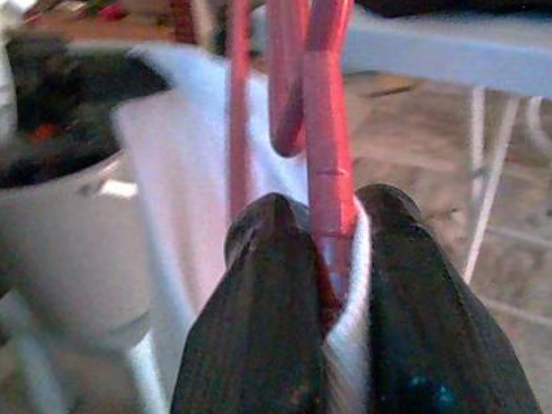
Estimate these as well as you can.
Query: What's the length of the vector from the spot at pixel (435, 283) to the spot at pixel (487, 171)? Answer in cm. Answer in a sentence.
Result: Measured point to point, the spot at pixel (435, 283) and the spot at pixel (487, 171) are 91.5cm apart.
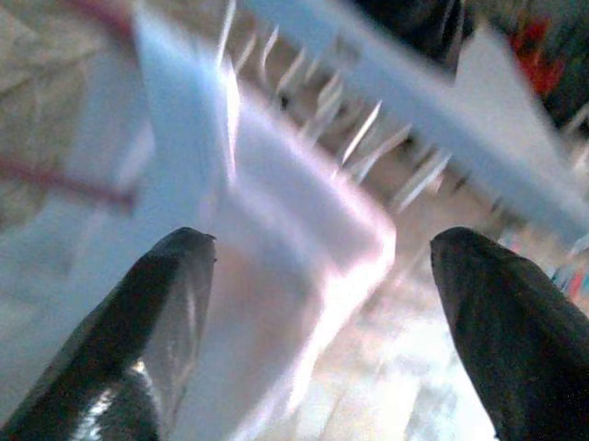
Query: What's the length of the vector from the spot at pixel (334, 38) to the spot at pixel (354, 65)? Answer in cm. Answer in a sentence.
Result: Measured point to point, the spot at pixel (334, 38) and the spot at pixel (354, 65) are 3.5cm apart.
